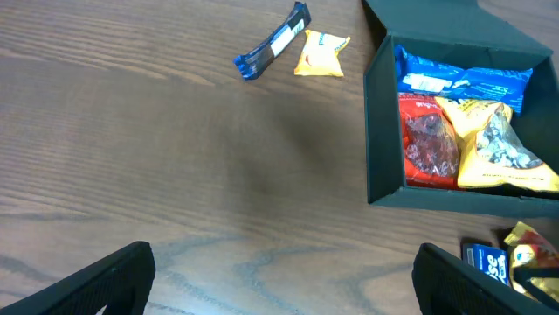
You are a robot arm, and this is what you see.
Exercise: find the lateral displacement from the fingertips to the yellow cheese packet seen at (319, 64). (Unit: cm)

right 4.8 centimeters

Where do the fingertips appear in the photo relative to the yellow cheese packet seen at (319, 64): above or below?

below

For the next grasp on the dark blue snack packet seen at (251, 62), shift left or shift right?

left

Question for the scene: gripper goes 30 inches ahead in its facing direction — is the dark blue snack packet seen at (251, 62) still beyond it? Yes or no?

no

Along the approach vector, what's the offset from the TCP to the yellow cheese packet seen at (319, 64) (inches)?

about 12.2 inches

